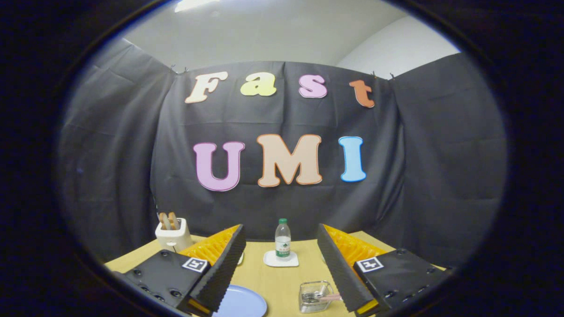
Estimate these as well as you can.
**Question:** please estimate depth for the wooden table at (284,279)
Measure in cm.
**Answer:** 36.0

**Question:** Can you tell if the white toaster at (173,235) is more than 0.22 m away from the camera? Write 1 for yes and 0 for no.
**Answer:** 1

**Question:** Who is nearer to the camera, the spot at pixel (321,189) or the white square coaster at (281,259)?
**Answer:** white square coaster at (281,259)

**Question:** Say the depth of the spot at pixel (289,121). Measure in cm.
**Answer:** 79.5

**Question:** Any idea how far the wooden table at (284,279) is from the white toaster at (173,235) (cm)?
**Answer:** 42.9

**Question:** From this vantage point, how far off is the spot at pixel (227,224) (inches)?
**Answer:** 28.3

